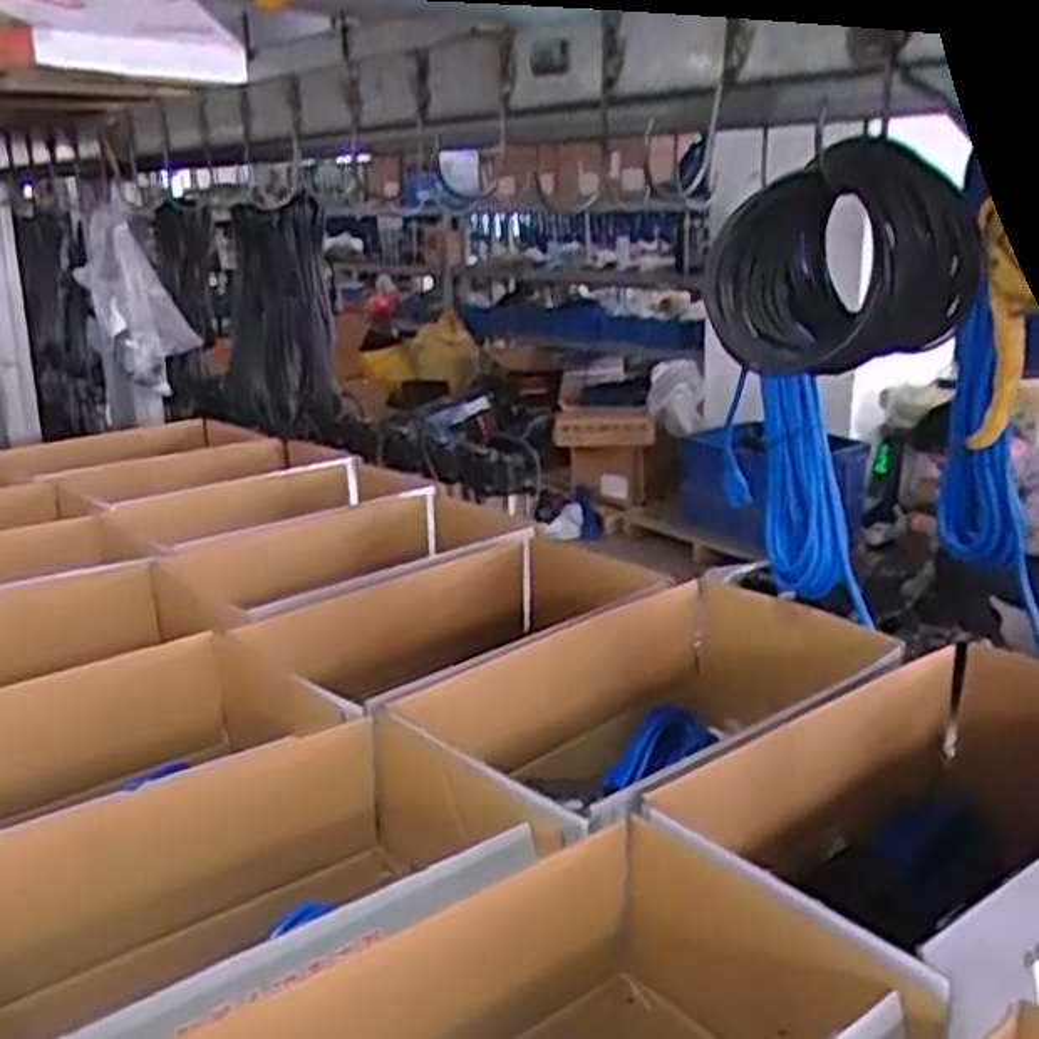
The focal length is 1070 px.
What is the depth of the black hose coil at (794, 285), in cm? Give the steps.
Edges: (707, 255), (981, 255)
Physical size ≈ 13.6 cm
Size in pixels = 981 − 707 = 274 px
Distance from the camera = focal length × physical size / size in pixels = 1070 × 13.6 / 274 = 53.1 cm
